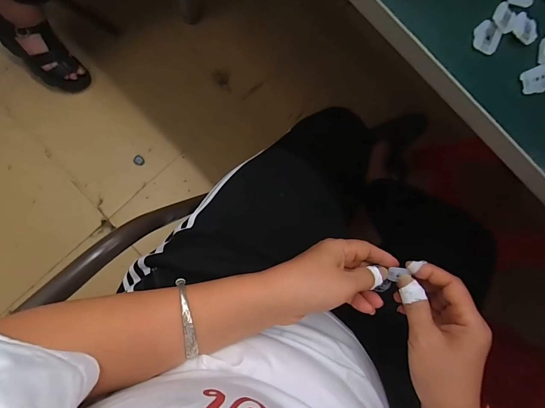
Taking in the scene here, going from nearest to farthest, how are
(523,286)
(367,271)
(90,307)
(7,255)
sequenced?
(90,307) < (367,271) < (523,286) < (7,255)

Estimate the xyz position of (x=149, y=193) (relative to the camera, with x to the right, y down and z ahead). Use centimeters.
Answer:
(-35.2, -3.0, 91.9)

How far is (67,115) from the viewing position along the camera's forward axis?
91.5 cm

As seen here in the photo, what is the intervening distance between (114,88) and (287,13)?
53.9 centimetres

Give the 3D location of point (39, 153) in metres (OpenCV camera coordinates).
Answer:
(-0.658, -0.142, 0.905)

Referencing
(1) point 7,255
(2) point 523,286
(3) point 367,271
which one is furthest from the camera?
(1) point 7,255

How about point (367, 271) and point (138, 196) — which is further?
point (138, 196)

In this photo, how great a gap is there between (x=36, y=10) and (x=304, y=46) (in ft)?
2.22

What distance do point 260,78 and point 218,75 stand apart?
128 mm

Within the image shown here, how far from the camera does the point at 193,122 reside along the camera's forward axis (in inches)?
37.49

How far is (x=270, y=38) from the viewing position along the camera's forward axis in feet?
3.05

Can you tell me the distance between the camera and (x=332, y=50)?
2.928ft

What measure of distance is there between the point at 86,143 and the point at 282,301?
2.907 feet

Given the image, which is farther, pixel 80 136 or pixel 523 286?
pixel 80 136

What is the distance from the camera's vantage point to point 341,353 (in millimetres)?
338

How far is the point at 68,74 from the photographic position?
2.888ft

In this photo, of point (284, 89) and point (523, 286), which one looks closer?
point (523, 286)

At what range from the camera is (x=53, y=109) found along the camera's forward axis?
2.995 feet

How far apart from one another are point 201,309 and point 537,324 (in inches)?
23.39

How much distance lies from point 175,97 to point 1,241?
0.62 metres

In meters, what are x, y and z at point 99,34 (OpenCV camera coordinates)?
(-0.478, -0.468, 0.883)

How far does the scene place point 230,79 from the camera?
95.9 centimetres

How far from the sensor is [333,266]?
0.939 ft
